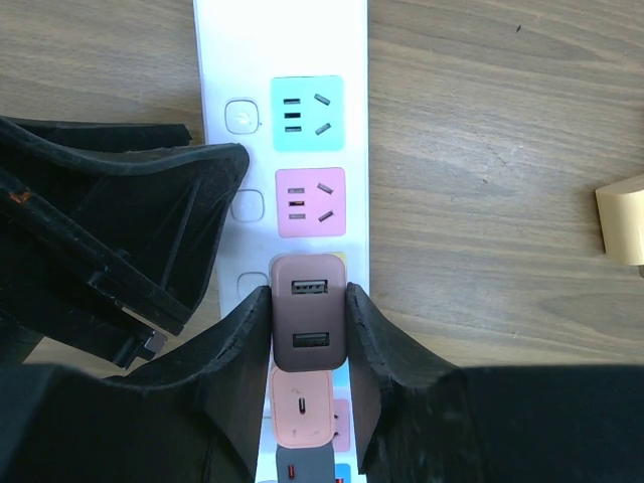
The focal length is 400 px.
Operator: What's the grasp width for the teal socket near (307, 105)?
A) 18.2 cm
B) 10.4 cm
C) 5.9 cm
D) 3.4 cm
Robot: D
